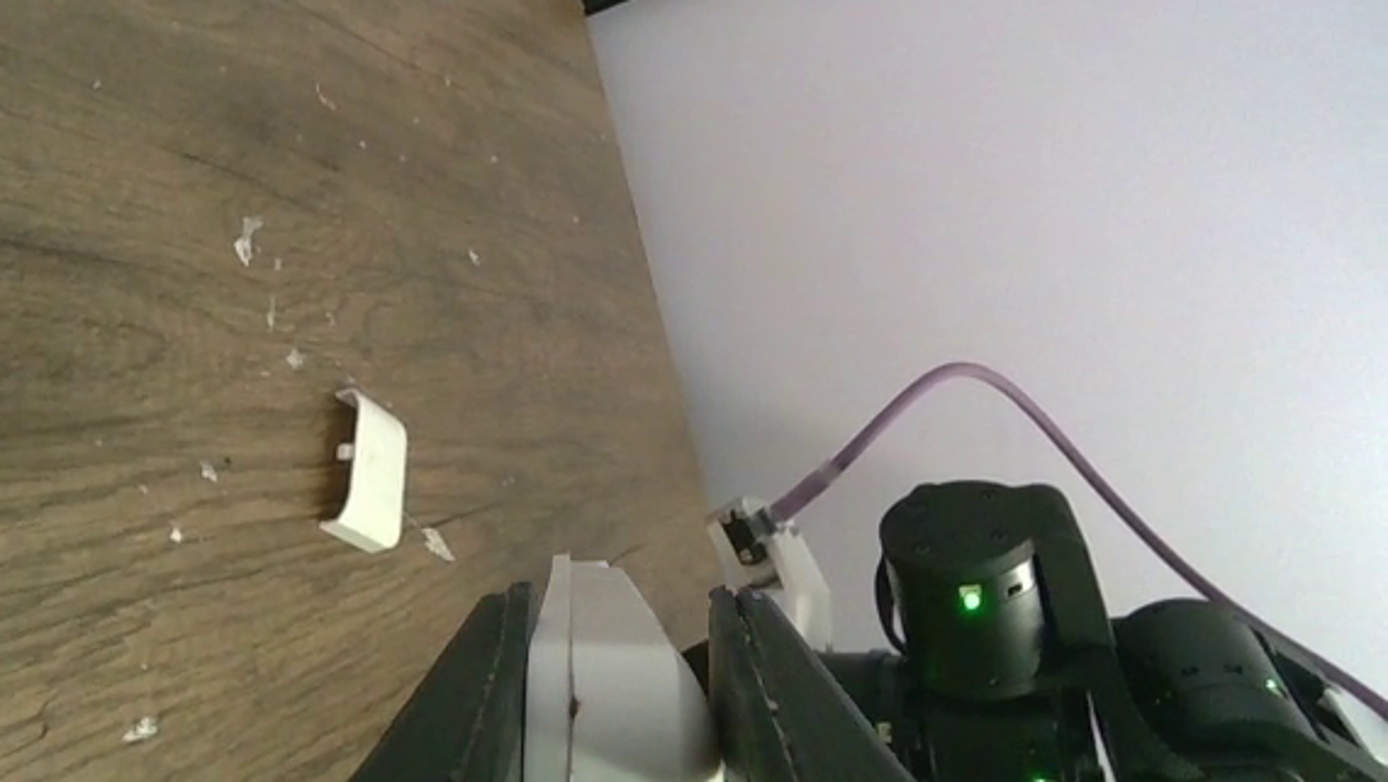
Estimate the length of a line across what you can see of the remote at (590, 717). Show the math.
Physical size ≈ 1.3 cm
Opposite edges: (524, 717), (712, 717)
Size in the image = 712 - 524 = 188 px
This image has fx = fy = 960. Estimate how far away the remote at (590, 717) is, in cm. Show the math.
Distance from the camera = focal length × physical size / size in the image = 960 × 1.3 / 188 = 6.6 cm
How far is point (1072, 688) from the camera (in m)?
0.34
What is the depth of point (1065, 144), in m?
0.75
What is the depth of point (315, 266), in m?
0.38
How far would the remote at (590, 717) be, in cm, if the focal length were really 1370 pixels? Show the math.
Distance from the camera = focal length × physical size / size in the image = 1370 × 1.3 / 188 = 9.5 cm
